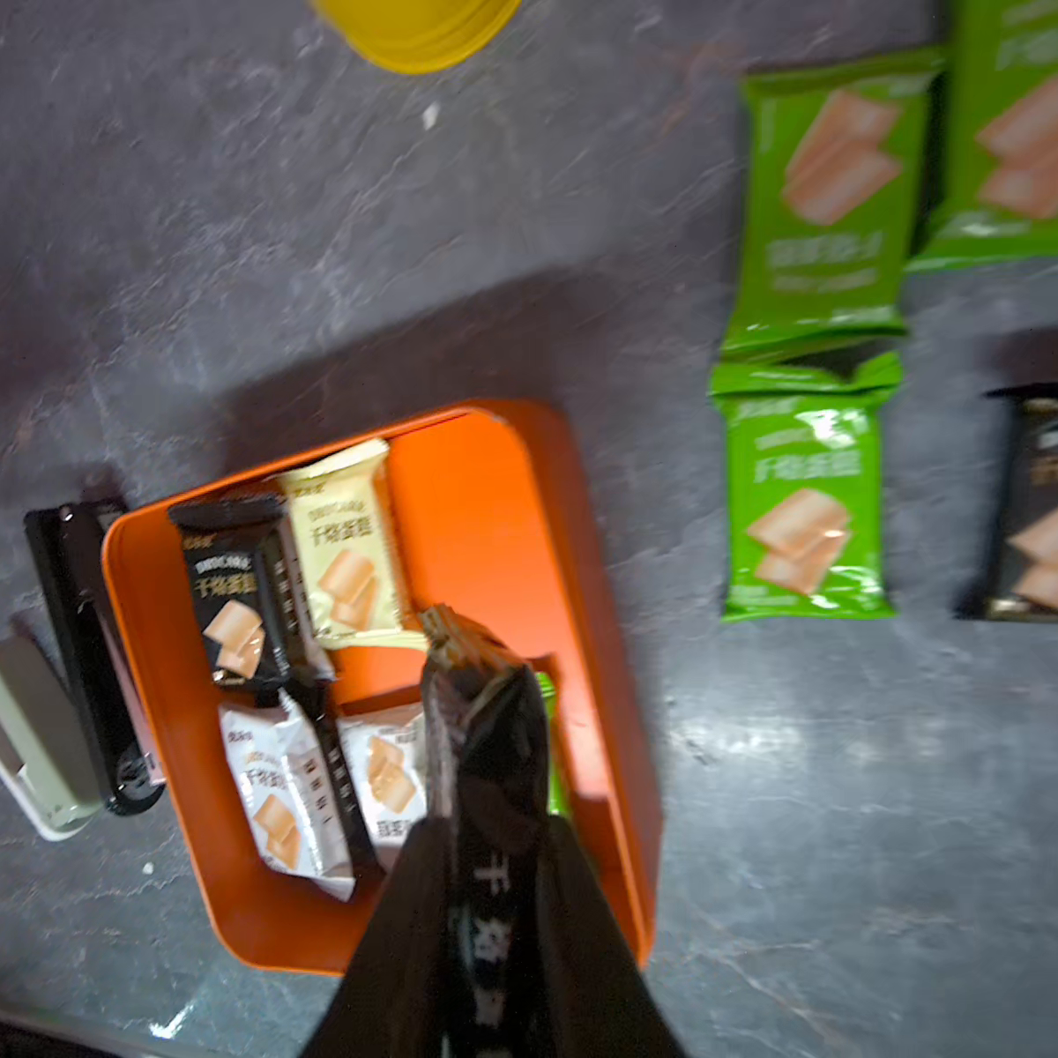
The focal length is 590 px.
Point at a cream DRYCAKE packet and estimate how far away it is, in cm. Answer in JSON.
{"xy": [338, 490], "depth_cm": 24.4}
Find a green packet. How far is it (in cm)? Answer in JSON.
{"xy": [1054, 78], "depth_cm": 15.3}
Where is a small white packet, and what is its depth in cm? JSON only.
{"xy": [273, 751], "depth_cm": 25.3}
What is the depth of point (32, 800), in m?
0.33
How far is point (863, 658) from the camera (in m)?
0.20
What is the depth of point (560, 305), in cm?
21.9
